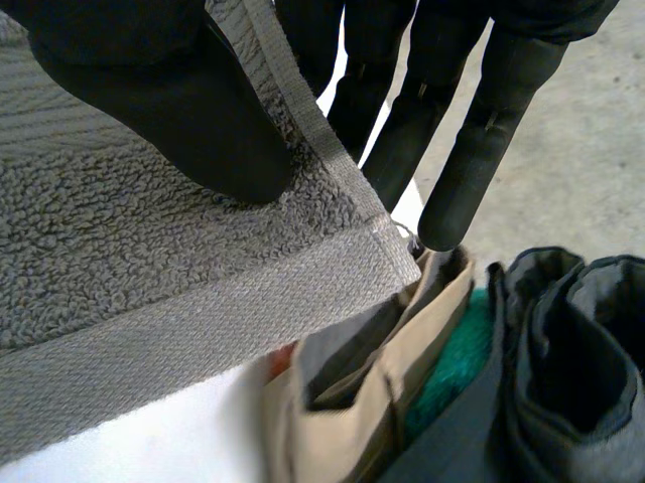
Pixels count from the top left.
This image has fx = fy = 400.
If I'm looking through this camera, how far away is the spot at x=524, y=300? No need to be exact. That's 22 cm.
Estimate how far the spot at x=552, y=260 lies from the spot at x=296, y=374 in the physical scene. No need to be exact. It comes to 18 cm.
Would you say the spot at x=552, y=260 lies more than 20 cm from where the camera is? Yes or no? yes
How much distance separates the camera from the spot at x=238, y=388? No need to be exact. Approximately 22 cm.
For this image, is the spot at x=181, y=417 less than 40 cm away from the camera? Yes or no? yes
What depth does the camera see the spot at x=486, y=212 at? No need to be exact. Its depth is about 56 cm.
